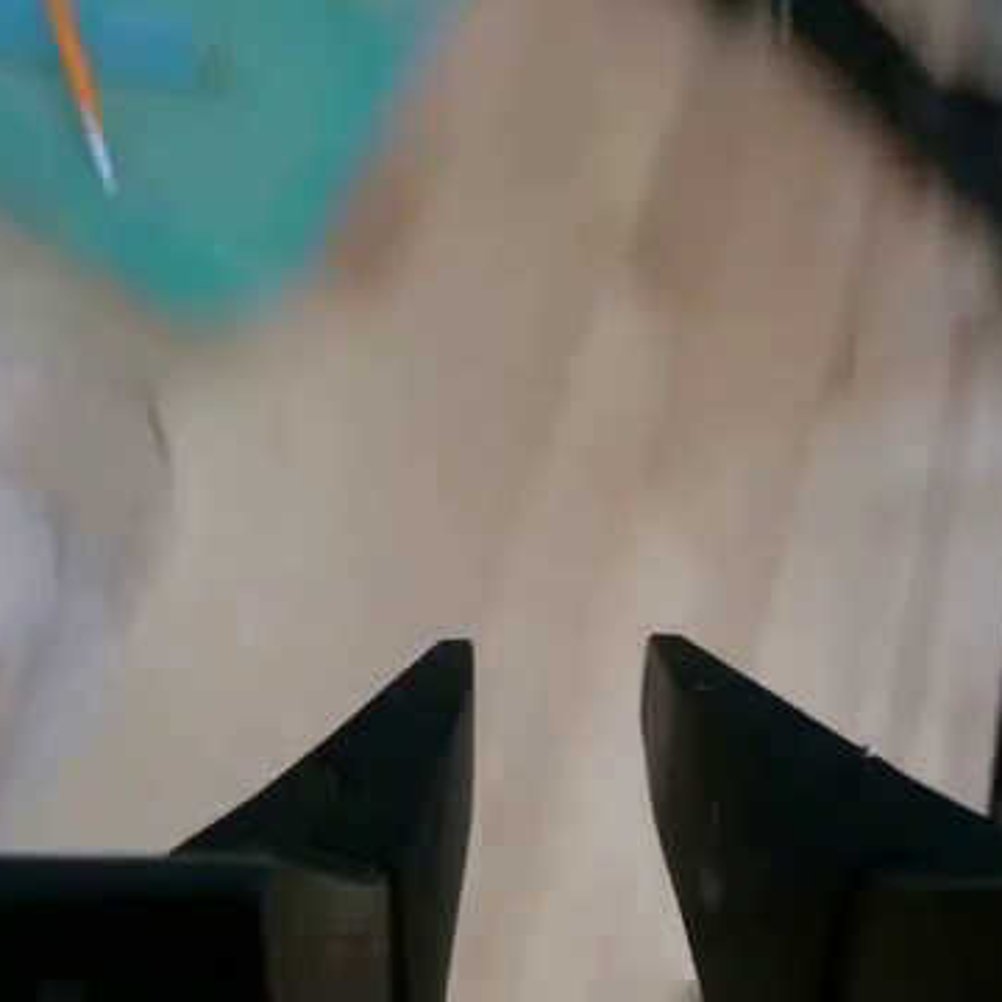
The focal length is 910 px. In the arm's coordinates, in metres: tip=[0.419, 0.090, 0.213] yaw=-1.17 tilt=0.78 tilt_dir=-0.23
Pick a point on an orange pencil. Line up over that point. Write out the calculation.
Orange pencil: pixel (73, 51)
Where the gripper would land: (172, 714)
Error right in the picture ≈ -0.054 m
Error up in the picture ≈ 0.214 m
Picture right, in the arm's axes = (cos(yaw), sin(yaw)) = (cos(-1.17), sin(-1.17)) = (0.390, -0.921)
Picture up, in the arm's axes = (-sin(yaw), cos(yaw)) = (0.921, 0.390)
Move = error right × picture right + error up × picture up = -0.054 × (0.390, -0.921) + 0.214 × (0.921, 0.390) = (0.176, 0.133) m
Goal = tip + move = (0.419, 0.090) + (0.176, 0.133) = (0.595, 0.223) m
Distance to move = √(0.176² + 0.133²) = 0.221 m
Lined up before moving (within 0.02 m)? 0.221 ≥ 0.02, so no
